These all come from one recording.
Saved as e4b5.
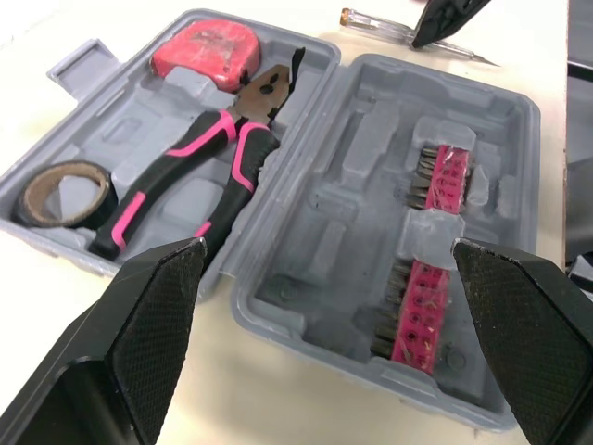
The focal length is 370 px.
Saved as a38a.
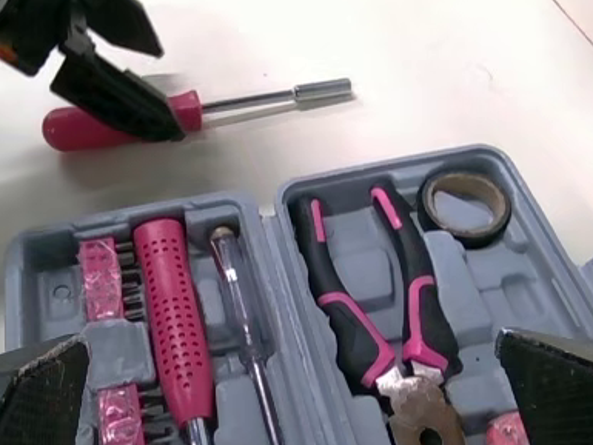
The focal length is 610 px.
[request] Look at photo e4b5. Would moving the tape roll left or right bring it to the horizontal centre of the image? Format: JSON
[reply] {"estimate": "right"}
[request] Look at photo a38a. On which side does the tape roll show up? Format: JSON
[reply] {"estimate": "right"}
